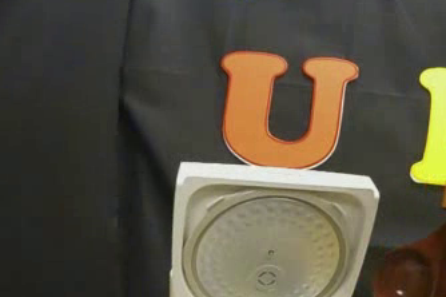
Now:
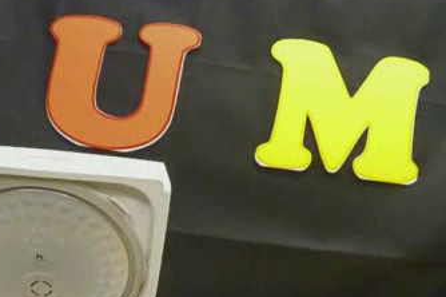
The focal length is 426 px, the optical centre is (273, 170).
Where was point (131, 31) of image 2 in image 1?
[295, 65]
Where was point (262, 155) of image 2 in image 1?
[417, 173]
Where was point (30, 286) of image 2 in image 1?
[257, 277]
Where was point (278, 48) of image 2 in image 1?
[425, 77]
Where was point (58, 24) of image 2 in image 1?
[228, 60]
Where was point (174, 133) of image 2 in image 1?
[339, 154]
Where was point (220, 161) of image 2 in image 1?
[383, 177]
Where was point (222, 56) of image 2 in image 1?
[376, 85]
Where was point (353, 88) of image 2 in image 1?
out of view
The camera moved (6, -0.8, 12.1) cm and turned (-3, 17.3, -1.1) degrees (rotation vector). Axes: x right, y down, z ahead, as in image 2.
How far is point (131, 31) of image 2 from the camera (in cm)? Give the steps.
In image 1: (295, 65)
Lens distortion: too large to triangulate
Depth ≈ 76.5 cm
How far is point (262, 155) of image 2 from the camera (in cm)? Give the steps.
In image 1: (417, 173)
Lens distortion: too large to triangulate
Depth ≈ 81.9 cm
